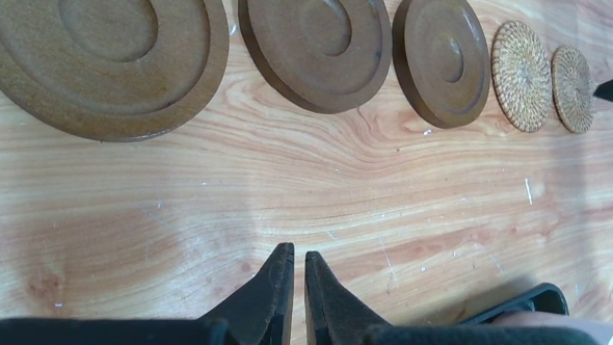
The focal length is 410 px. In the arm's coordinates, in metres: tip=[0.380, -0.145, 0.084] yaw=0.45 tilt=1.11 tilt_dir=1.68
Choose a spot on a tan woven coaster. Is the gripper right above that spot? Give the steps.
Tan woven coaster: at (520, 60)
Spot straight below the gripper: (220, 254)
Offset right in the picture ≈ 0.290 m
Offset up in the picture ≈ 0.192 m
Picture right, in the arm's axes = (cos(yaw), sin(yaw)) = (cos(0.45), sin(0.45)) = (0.900, 0.435)
Picture up, in the arm's axes = (-sin(yaw), cos(yaw)) = (-0.435, 0.900)
Move = offset right * picture right + offset up * picture up = 0.290 * (0.900, 0.435) + 0.192 * (-0.435, 0.900) = (0.177, 0.299) m
Target = tip + move = (0.380, -0.145) + (0.177, 0.299) = (0.557, 0.154) m
Length of the move = sqrt(0.177^2 + 0.299^2) = 0.347 m
Lined up (within 0.02 m)? 0.347 >= 0.02, so no
